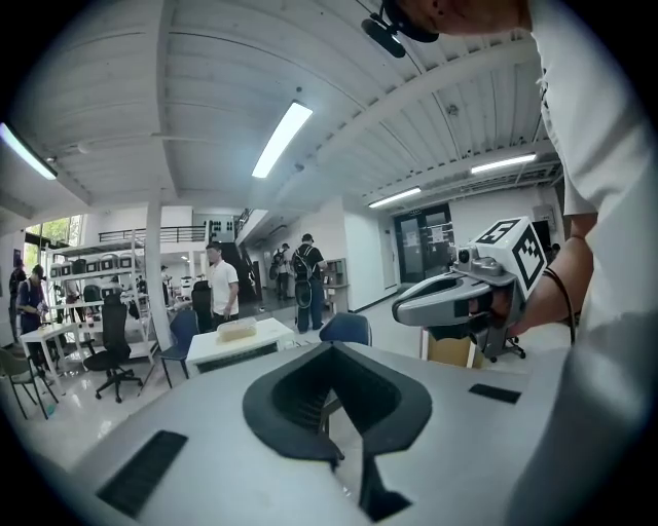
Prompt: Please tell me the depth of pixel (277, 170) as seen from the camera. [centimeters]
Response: 239.6

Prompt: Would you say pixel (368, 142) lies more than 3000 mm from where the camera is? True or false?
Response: False.

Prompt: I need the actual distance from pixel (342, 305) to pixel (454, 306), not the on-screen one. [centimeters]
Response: 354.4

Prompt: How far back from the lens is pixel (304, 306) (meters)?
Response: 2.830

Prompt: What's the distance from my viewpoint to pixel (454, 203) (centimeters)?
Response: 353.7

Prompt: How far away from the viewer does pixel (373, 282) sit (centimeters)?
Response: 417.7

